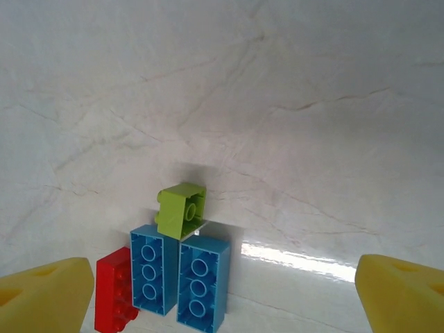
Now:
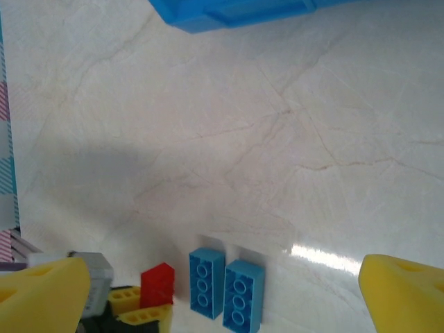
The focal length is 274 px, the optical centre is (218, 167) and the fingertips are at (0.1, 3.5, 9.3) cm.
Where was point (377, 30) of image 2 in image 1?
out of view
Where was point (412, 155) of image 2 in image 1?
[415, 82]
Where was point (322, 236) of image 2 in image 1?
[303, 194]
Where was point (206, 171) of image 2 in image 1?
[153, 124]
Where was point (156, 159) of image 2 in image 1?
[85, 116]
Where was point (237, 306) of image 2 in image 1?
[196, 293]
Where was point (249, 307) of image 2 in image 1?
[211, 293]
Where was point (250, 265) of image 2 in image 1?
[212, 239]
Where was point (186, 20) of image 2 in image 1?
out of view
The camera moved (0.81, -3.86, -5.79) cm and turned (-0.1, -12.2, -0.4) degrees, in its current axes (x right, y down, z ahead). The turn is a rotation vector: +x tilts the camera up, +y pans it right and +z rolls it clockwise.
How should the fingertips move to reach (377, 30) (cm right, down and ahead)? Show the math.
Same point in image 1: out of view, so can't triangulate
Estimated depth ≈ 18.4 cm
Right of the camera ≈ 10.8 cm
Down from the camera ≈ -9.3 cm
From the fingertips = (right, down, depth) - fingertips = (10.8, -9.3, 18.4) - (0.1, 3.5, 9.3) = (10.7, -12.8, 9.1) cm
Between the fingers? no
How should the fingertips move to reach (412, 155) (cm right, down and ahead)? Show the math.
Same point in image 1: (415, 82)
Lens distortion: small
Corrected for the turn = (415, 82) rotated by (0.1, 12.2, 0.4) degrees = (522, 65)
Disparity in x = 522 - 412 = 110 px
Pixels from centre = 522 - 218 = 304 px
Depth = (focal length × move right - pixels from centre × move ahead) / disparity = (274 × 0.81 - 304 × (-5.79)) / 110 = (221.94 - (-1760.16)) / 110 = 1982.1 / 110 = 18.0 cm
Right of the camera ≈ 12.9 cm
Down from the camera ≈ -0.8 cm
From the fingertips = (right, down, depth) - fingertips = (12.9, -0.8, 18.0) - (0.1, 3.5, 9.3) = (12.8, -4.3, 8.7) cm
Between the fingers? no
